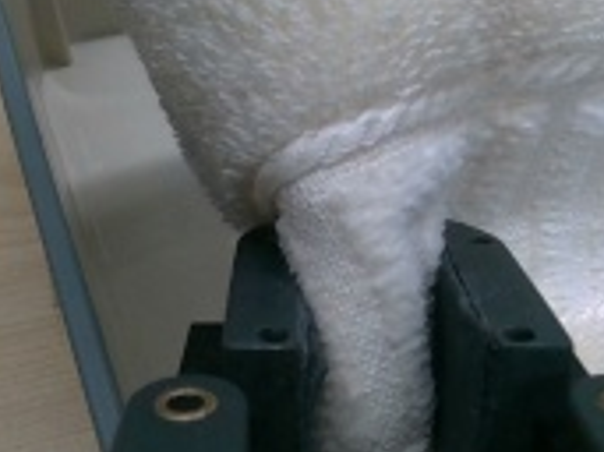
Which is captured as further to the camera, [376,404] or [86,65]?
[86,65]

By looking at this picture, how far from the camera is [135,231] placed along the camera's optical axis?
0.24 meters

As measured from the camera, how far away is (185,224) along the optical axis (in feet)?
0.79

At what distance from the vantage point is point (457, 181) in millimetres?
104

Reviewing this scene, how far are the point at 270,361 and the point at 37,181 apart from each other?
0.257 feet

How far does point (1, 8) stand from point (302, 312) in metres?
0.12

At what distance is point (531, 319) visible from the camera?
0.262 feet

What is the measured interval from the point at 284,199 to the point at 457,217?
0.100 ft

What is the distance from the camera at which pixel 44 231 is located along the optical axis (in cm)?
13.2

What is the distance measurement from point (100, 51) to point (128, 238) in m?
0.08

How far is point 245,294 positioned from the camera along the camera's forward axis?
0.09m

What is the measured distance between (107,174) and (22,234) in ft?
0.11

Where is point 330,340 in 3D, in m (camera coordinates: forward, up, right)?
(0.089, -0.013, 0.003)

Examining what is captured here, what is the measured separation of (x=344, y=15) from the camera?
8.7 cm

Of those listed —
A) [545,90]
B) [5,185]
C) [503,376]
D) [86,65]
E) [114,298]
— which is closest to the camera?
[503,376]

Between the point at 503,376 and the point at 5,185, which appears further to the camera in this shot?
the point at 5,185

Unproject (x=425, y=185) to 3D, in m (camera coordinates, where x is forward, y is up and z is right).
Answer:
(0.094, 0.005, 0.015)

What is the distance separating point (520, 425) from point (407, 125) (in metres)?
0.04

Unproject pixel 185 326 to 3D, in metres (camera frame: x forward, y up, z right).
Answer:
(0.220, -0.029, -0.034)

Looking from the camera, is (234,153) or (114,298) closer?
(234,153)

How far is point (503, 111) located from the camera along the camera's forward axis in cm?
10.3

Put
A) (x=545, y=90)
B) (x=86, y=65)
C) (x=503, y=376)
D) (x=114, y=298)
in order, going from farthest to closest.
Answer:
(x=86, y=65), (x=114, y=298), (x=545, y=90), (x=503, y=376)

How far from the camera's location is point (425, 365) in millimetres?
92
